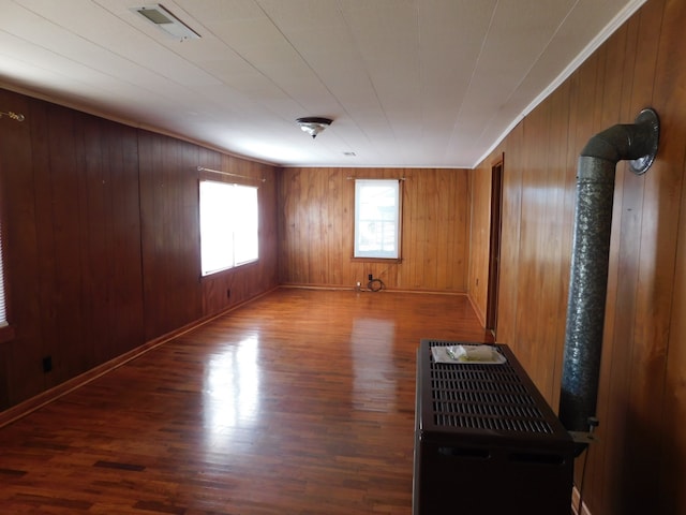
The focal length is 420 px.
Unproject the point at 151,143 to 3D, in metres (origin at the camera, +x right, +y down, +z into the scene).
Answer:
(-1.94, -1.16, 4.30)

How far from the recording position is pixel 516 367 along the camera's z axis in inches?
64.7

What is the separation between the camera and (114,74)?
8.29 feet

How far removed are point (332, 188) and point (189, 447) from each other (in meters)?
5.83

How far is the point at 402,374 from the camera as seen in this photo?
3.71 m

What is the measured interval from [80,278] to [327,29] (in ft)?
9.44

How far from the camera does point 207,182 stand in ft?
17.8

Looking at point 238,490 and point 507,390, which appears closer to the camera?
point 507,390

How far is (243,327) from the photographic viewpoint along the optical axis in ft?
17.1

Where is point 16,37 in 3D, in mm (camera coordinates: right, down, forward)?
(-1522, -1027, 1979)

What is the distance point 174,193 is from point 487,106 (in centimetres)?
336

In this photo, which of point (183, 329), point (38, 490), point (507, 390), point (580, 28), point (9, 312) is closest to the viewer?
point (507, 390)

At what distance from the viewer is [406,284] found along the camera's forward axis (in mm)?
7711

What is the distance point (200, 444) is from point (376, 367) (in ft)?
5.77

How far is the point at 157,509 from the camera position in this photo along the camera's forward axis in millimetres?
2031

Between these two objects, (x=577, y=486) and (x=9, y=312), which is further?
(x=9, y=312)

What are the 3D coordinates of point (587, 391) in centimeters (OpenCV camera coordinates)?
(80, 43, 138)

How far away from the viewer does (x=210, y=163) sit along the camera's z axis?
551cm

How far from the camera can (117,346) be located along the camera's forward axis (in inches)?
154

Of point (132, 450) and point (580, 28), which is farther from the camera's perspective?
point (132, 450)

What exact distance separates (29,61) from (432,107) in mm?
2565

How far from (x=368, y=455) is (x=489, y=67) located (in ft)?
7.52

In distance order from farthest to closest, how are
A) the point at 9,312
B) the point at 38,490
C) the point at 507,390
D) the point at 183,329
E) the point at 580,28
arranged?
the point at 183,329
the point at 9,312
the point at 38,490
the point at 580,28
the point at 507,390
